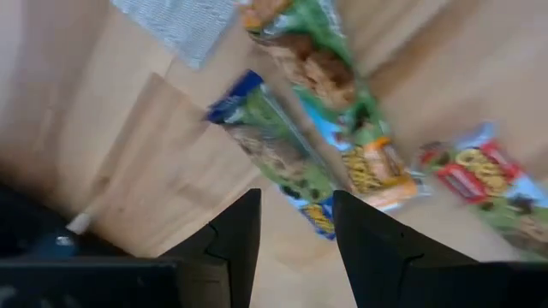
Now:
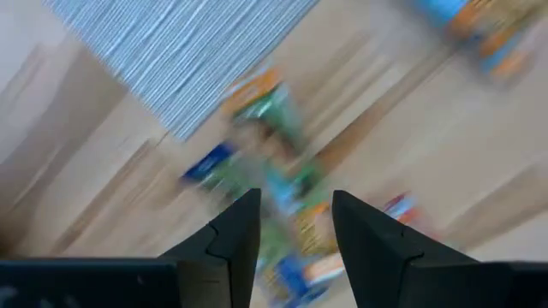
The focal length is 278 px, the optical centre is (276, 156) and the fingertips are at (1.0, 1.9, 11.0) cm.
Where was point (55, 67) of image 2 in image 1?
out of view
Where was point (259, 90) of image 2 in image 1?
out of view
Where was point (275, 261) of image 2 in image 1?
[318, 202]
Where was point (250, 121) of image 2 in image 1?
[281, 38]
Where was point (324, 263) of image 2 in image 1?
[379, 198]
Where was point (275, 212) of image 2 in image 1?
[321, 142]
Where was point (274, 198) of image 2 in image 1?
[318, 129]
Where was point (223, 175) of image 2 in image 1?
[252, 113]
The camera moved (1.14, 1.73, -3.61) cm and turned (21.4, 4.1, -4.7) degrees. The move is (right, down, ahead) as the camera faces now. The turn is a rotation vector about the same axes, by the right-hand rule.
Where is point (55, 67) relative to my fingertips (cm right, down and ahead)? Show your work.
In image 1: out of view, so can't triangulate
Depth by eye ≈ 19.2 cm
Right of the camera ≈ -15.5 cm
Down from the camera ≈ -6.3 cm
From the fingertips = (right, down, depth) − fingertips = (-15.5, -6.3, 19.2) − (1.0, 1.9, 11.0) = (-16.5, -8.2, 8.2) cm
Between the fingers? no
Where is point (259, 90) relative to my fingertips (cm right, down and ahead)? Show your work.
In image 1: out of view, so can't triangulate
Depth by eye ≈ 17.7 cm
Right of the camera = (x − centre x) × depth ÷ focal length = (259 − 276) × 17.7 ÷ 278 = -1.1 cm
Down from the camera = (y − centre y) × depth ÷ focal length = (90 − 156) × 17.7 ÷ 278 = -4.2 cm
From the fingertips = (right, down, depth) − fingertips = (-1.1, -4.2, 17.7) − (1.0, 1.9, 11.0) = (-2.1, -6.1, 6.7) cm
Between the fingers? no
